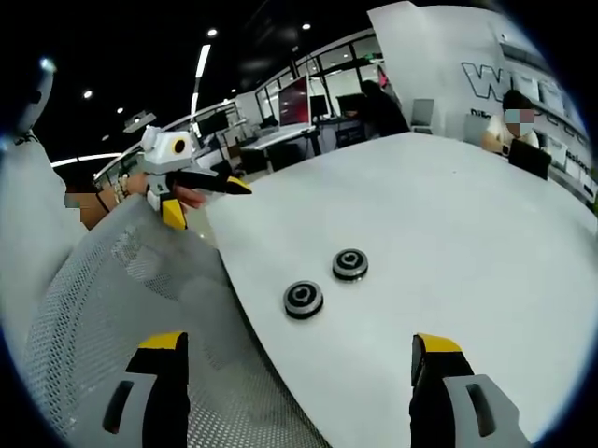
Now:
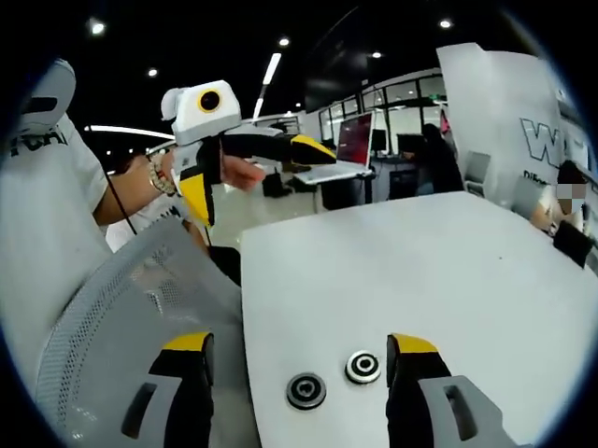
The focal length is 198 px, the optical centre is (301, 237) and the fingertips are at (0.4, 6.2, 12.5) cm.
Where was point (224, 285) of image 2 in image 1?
[201, 245]
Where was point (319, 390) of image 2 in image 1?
[315, 293]
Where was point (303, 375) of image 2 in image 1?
[296, 284]
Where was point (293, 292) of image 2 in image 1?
[267, 231]
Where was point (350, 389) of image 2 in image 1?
[342, 287]
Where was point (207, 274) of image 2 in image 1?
[183, 237]
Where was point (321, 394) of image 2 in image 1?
[318, 296]
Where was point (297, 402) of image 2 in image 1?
[296, 310]
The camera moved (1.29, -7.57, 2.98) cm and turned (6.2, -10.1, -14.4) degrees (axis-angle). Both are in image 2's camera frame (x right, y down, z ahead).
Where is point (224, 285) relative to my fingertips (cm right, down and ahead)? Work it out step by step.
In image 1: (201, 245)
Lens distortion: too large to triangulate
Depth: about 34.1 cm
Right of the camera: about -14.2 cm
Down from the camera: about 8.9 cm
From the fingertips = (right, down, depth) - fingertips = (-14.2, 8.9, 34.1) - (0.4, 6.2, 12.5) = (-14.6, 2.7, 21.6) cm
If I closed now, would that point be between the fingertips? no
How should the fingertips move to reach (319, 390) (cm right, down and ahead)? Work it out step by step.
In image 1: (315, 293)
Lens distortion: too large to triangulate
Depth: about 15.9 cm
Right of the camera: about 1.9 cm
Down from the camera: about 16.0 cm
From the fingertips = (right, down, depth) - fingertips = (1.9, 16.0, 15.9) - (0.4, 6.2, 12.5) = (1.5, 9.8, 3.4) cm
If I closed now, would that point be between the fingertips? no
